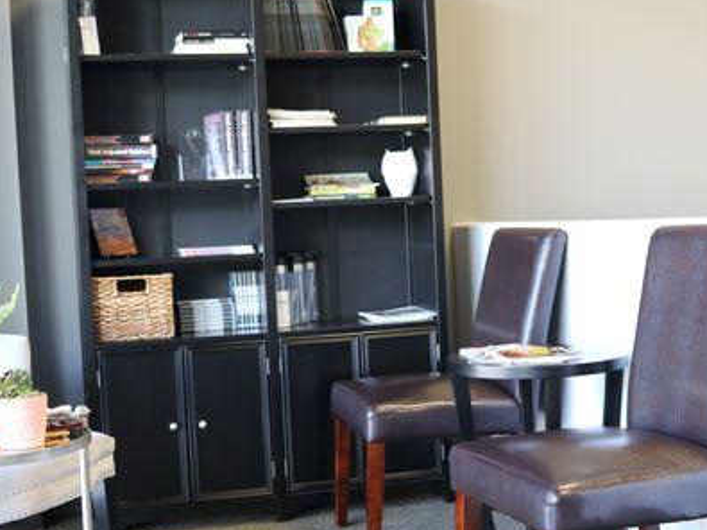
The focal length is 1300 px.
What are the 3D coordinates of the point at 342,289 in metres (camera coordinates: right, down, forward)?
(-0.04, 0.09, 4.98)

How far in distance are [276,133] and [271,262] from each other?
45 centimetres

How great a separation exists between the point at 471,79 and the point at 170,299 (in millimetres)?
1517

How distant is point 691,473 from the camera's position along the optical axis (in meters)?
2.72

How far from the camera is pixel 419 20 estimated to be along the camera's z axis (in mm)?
4748

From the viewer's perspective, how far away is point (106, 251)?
4.60m

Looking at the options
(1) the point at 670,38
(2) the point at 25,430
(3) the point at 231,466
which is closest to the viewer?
(2) the point at 25,430

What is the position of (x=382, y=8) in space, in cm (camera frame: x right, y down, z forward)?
(10, -93, 473)

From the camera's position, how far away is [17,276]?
15.1 ft

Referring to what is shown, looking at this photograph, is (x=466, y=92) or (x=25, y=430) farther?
(x=466, y=92)

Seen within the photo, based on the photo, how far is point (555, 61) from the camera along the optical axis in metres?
5.23

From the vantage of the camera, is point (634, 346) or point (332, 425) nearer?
point (634, 346)

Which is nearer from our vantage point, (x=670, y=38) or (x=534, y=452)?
(x=534, y=452)

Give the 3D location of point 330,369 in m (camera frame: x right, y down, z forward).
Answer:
(-0.08, 0.37, 4.58)

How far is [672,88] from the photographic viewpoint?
17.6ft

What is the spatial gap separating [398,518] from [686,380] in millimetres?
1694

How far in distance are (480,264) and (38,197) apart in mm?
1625

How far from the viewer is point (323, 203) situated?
4606mm

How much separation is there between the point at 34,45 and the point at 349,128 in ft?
3.86

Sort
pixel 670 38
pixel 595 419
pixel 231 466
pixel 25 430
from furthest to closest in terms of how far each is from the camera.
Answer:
pixel 670 38 → pixel 231 466 → pixel 595 419 → pixel 25 430

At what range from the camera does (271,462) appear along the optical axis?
4.53 m

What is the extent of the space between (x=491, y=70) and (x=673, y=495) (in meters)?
2.75

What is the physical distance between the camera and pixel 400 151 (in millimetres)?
4969
